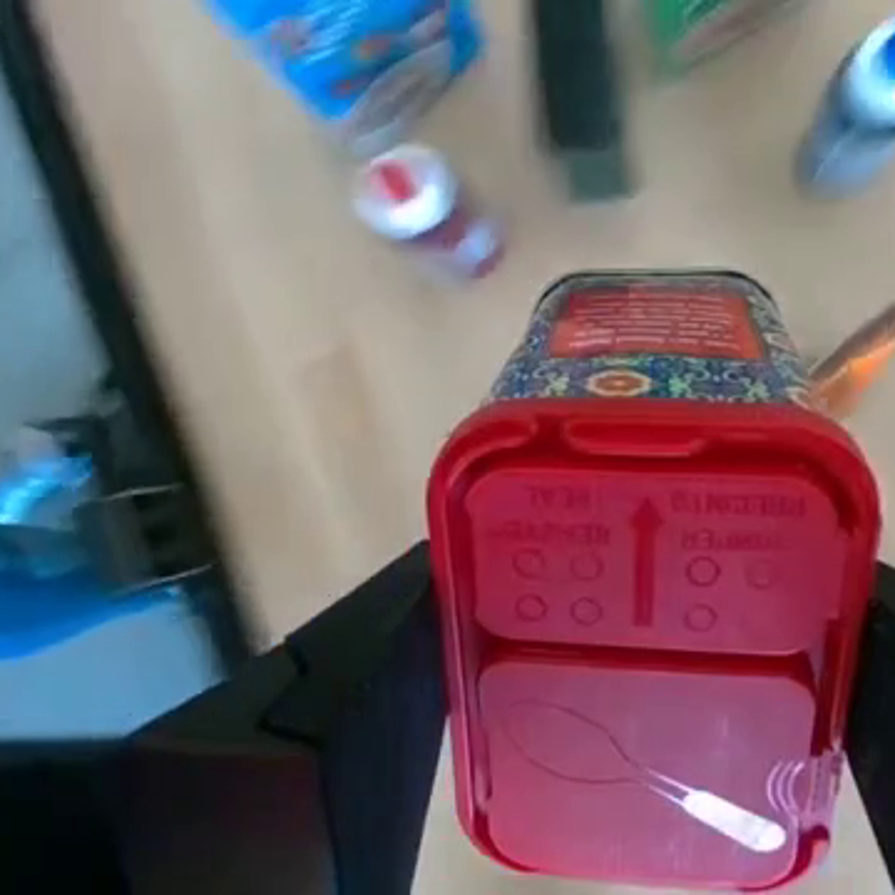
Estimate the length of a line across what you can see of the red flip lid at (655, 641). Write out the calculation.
True size: about 4.4 cm
Edges: (447, 633), (857, 650)
Size in the image = sqrt((857 - 447)^2 + (650 - 633)^2) = 410 px
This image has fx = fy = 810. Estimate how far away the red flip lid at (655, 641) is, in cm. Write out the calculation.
Distance from the camera = focal length * true size / size in the image = 810 * 4.4 / 410 = 8.7 cm
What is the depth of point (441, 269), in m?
0.348
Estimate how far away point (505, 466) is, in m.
0.082
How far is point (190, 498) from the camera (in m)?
0.388
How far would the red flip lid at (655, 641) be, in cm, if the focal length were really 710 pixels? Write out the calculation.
Distance from the camera = focal length * true size / size in the image = 710 * 4.4 / 410 = 7.6 cm
